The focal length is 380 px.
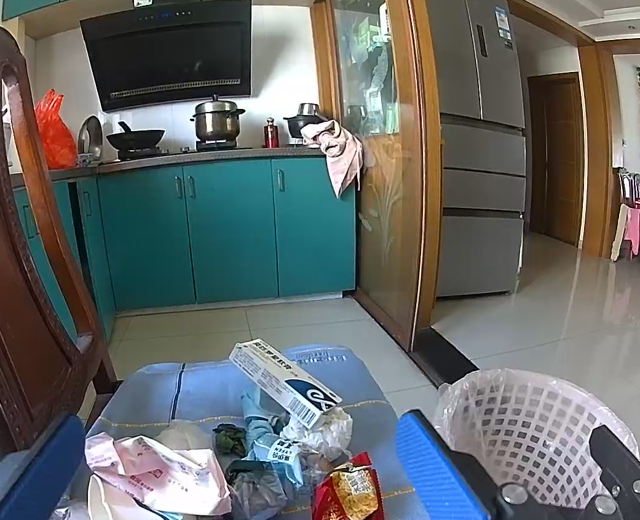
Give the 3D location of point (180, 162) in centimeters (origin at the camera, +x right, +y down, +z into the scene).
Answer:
(-62.9, -46.8, 164.1)

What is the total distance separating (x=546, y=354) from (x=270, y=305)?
1.409 m

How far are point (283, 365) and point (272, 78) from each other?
2152 millimetres

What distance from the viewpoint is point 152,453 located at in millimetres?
258

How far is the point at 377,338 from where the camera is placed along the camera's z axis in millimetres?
1613

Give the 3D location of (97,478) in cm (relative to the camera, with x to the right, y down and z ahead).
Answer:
(-18.0, 18.1, 23.5)

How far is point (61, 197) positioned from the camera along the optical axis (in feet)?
3.662

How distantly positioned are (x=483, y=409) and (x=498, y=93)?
6.408 feet

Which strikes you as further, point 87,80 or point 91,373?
point 87,80

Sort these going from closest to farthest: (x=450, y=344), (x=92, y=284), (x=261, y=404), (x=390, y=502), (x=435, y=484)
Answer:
1. (x=435, y=484)
2. (x=390, y=502)
3. (x=261, y=404)
4. (x=92, y=284)
5. (x=450, y=344)

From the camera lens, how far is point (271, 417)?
0.397 m

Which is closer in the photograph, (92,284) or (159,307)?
(92,284)

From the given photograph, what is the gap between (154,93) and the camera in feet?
6.230

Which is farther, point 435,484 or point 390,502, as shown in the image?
point 390,502

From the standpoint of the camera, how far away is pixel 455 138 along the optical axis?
71.49 inches

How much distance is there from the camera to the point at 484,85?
5.877 ft

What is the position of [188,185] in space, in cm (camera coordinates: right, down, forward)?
(-60.2, -36.1, 167.8)

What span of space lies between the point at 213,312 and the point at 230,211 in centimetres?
51.1

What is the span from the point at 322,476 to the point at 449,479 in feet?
0.887

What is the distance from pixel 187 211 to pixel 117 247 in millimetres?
393

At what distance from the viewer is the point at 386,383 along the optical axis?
1288 millimetres

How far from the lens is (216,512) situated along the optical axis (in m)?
0.239

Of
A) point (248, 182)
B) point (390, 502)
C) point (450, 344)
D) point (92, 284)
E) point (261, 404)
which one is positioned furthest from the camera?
point (248, 182)
